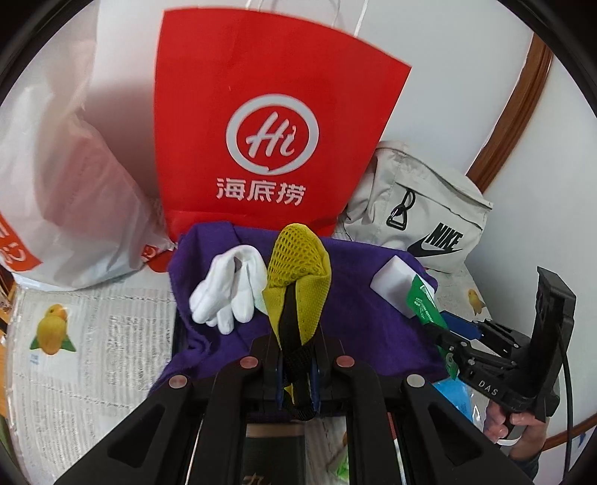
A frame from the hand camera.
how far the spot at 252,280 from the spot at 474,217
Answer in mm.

423 mm

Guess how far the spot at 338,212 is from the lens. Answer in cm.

28.4 cm

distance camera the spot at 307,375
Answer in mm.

87 mm

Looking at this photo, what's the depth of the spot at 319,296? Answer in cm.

8.0 cm

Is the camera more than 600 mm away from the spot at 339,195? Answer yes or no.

No

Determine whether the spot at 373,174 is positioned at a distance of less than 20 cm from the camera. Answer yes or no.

No

